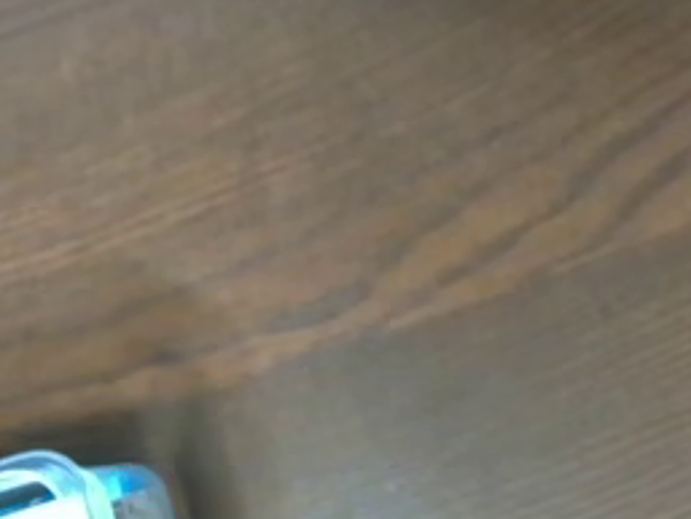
what depth is pixel (6,348) at
[A] 0.402m [B] 0.620m
[A]
Judging from the image, how far is pixel (506,63) from pixel (149,474)?
[A] 0.366m [B] 0.231m
[B]
Please determine how far apart pixel (108,291) and pixel (6,348) are.
[A] 0.054m [B] 0.035m
[A]
Find the distance between pixel (582,73) and the camera.
[A] 0.372m [B] 0.550m
[A]
In this picture, how far from the camera is pixel (506,63)?
[A] 0.788m [B] 0.087m [C] 0.379m [D] 0.182m
[C]
how far is pixel (582,73) from pixel (33,313) in real life
[A] 0.396m [B] 0.180m [C] 0.587m [D] 0.267m
[D]
What distance is pixel (108,291) from the camera at?
[A] 0.230m [B] 0.685m [C] 0.397m [D] 1.182m
[C]
